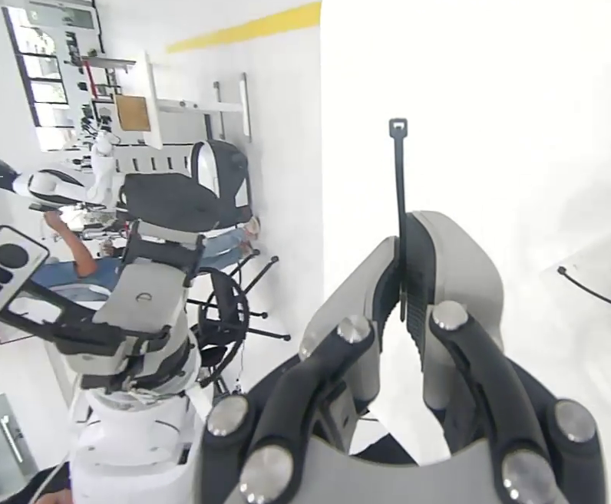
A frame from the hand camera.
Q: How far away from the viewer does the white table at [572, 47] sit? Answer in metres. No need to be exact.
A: 0.2 m
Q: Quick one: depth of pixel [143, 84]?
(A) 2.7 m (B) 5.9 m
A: (A) 2.7 m
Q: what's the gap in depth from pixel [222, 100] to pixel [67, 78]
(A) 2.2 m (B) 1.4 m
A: (A) 2.2 m
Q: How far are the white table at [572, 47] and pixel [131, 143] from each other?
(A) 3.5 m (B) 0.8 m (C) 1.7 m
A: (A) 3.5 m
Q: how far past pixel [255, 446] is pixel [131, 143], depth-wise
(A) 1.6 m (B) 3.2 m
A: (B) 3.2 m
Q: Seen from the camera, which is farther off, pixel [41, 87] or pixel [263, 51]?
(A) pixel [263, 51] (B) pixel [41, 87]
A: (B) pixel [41, 87]
